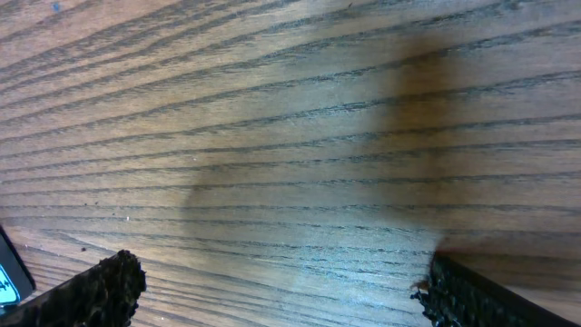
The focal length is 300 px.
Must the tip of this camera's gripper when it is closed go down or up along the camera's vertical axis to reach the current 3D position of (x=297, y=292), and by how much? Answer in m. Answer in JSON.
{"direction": "down", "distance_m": 0.017}

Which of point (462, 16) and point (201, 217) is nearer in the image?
point (462, 16)

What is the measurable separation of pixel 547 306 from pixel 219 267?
0.12m

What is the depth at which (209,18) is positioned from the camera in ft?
0.31

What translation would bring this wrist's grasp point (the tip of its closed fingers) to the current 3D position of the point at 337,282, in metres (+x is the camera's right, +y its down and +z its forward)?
(0.019, 0.010, 0.015)

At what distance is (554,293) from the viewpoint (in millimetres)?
88

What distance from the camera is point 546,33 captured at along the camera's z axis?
70 mm

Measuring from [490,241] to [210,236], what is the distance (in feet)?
0.33

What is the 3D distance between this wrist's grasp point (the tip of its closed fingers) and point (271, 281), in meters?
0.03

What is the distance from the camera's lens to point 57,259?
161 millimetres

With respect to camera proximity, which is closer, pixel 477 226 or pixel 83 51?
pixel 477 226

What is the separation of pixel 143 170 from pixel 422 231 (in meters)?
0.11

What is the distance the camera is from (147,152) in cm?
11.8

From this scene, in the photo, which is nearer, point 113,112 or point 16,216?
point 113,112

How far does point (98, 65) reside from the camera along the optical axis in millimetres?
113

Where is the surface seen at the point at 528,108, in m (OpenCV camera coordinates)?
(0.063, -0.014, 0.076)

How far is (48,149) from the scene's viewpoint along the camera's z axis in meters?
0.14

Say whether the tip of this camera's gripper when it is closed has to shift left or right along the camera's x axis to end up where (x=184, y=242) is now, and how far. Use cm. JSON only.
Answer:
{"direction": "left", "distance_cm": 4.5}

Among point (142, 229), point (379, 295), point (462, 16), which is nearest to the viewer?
point (462, 16)

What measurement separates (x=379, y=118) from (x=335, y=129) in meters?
0.01

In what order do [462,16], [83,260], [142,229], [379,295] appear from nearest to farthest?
1. [462,16]
2. [379,295]
3. [142,229]
4. [83,260]

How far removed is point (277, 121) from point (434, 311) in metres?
0.08

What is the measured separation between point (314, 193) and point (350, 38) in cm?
5.0

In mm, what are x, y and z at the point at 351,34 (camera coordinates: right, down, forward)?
(18, -36, 83)

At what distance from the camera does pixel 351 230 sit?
102 mm

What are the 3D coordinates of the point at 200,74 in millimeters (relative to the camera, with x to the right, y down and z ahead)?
(-30, -30, 101)

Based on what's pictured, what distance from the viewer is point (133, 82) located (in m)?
0.11
